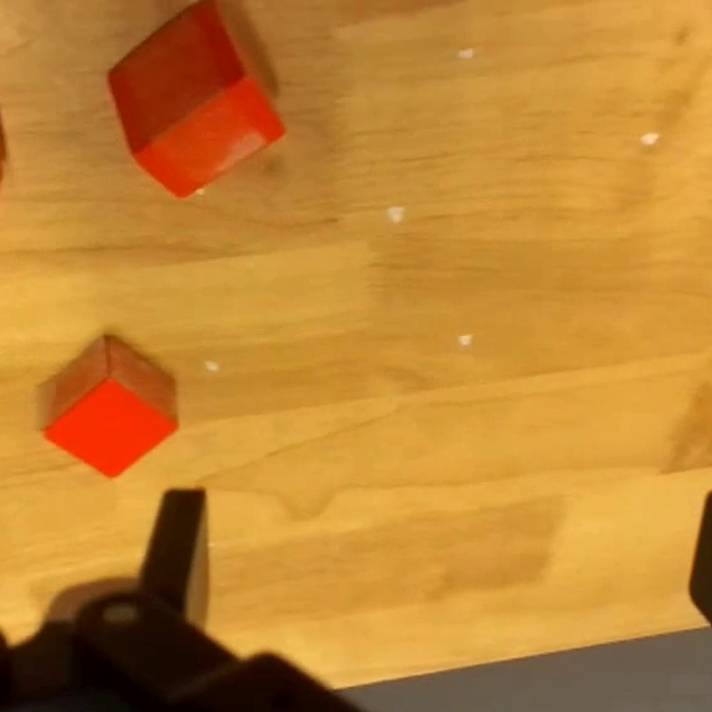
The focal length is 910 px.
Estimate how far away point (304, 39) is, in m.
0.288
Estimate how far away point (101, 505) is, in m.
0.406
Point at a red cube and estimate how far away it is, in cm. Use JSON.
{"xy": [197, 113], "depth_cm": 25.7}
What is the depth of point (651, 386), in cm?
41.3
